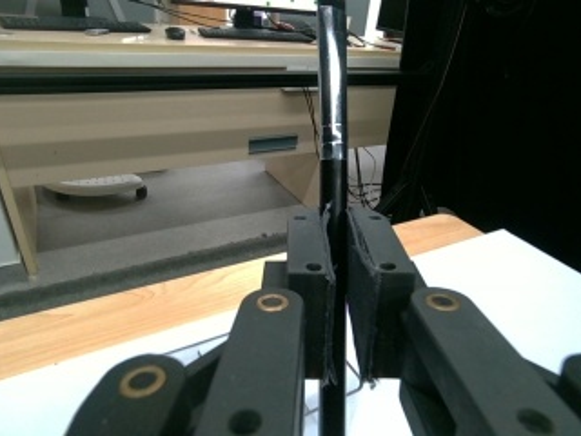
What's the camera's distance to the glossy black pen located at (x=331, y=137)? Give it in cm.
10.5 centimeters
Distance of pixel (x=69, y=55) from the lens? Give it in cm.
106.4 centimeters
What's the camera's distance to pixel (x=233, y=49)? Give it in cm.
128.5 centimeters
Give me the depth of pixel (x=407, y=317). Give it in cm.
7.5 centimeters
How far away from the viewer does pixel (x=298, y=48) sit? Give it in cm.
142.0 centimeters
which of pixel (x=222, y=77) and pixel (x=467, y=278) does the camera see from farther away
Pixel (x=222, y=77)
